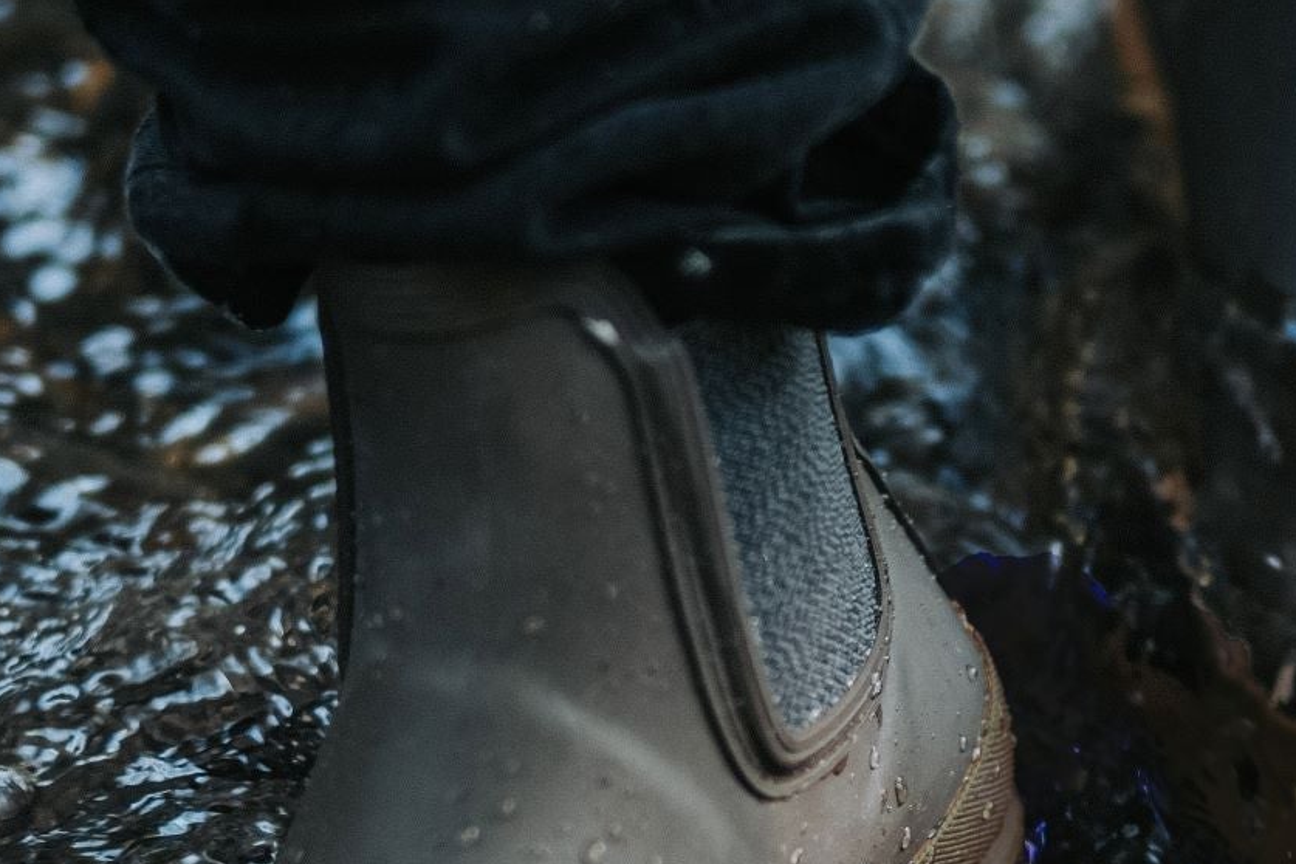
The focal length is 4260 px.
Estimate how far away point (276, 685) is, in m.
0.961
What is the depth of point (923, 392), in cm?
109.7
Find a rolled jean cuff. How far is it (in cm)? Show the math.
Location: (655, 240)
Edges: (144, 231), (949, 223)
Span in the image = √((949 - 144)² + (231 - 223)²) = 805 px
Real span ≈ 14.8 cm
Depth = focal length · real span / span in the image = 4260 · 14.8 / 805 = 78.3 cm
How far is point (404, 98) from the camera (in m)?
0.718
